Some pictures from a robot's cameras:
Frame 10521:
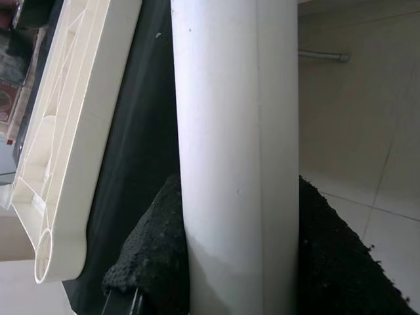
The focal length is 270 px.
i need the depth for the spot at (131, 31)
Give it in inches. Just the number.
10.0
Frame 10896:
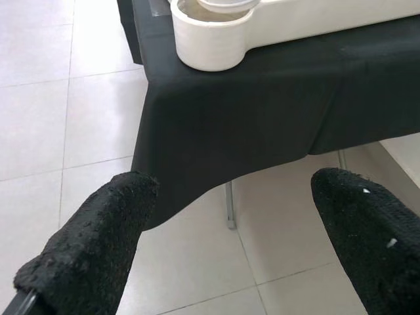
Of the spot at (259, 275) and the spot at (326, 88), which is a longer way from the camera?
spot at (259, 275)
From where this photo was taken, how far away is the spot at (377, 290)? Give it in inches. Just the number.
2.6
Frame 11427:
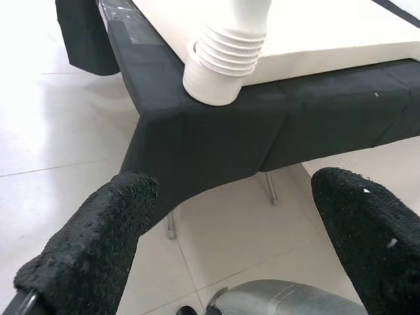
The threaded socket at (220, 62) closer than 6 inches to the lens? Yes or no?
no
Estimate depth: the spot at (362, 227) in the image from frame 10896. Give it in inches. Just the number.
2.8
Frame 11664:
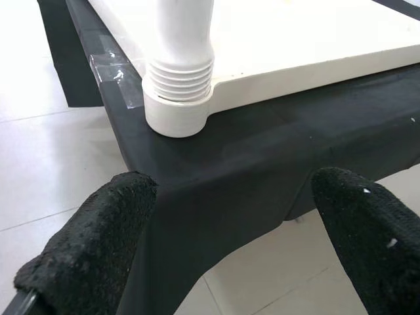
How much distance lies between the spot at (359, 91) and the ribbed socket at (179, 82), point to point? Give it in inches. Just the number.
9.9
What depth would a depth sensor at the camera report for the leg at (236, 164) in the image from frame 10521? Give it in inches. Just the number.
2.3
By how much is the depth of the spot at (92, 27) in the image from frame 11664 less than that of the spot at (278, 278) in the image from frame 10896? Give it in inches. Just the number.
16.7
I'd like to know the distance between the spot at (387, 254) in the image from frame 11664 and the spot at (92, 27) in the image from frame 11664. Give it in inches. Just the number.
16.3
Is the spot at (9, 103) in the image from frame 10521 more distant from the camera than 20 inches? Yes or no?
yes
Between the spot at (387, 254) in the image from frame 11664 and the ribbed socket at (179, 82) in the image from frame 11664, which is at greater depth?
ribbed socket at (179, 82) in the image from frame 11664
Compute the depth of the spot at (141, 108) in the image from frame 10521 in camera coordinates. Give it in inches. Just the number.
9.0
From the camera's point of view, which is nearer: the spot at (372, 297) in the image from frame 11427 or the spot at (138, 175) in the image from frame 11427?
spot at (372, 297) in the image from frame 11427
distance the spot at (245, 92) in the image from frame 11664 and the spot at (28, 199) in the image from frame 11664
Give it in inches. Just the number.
35.3
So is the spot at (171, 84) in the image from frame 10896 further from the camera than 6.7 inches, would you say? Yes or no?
yes
